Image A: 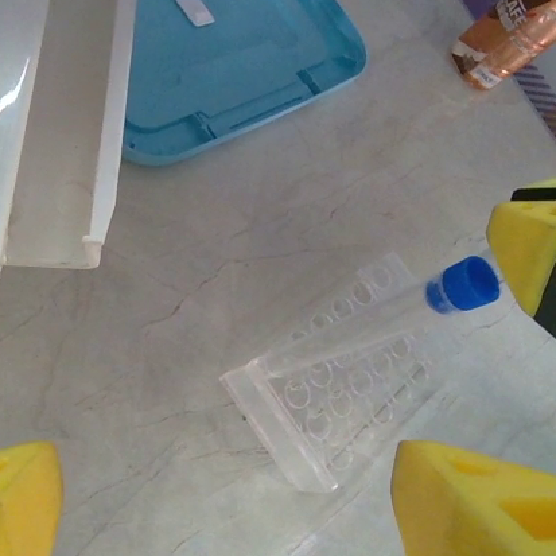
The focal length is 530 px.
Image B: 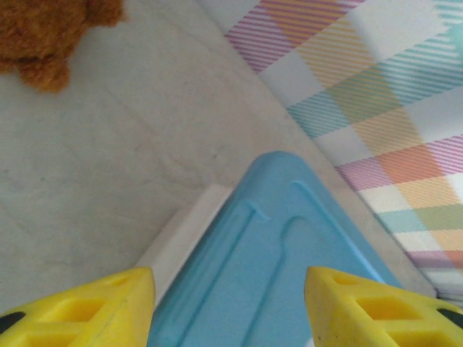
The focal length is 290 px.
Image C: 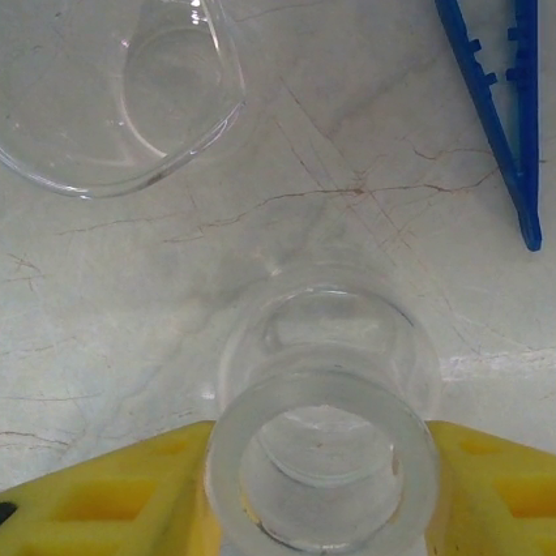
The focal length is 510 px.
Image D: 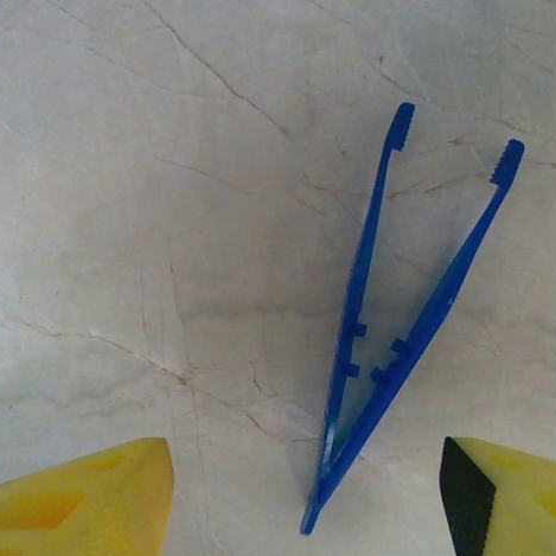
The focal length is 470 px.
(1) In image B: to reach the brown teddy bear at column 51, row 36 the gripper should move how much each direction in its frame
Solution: left 15.0 cm, then up 7.3 cm, then forward 19.9 cm
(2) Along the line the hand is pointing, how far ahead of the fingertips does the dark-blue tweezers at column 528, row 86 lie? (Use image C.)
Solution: 7.1 cm
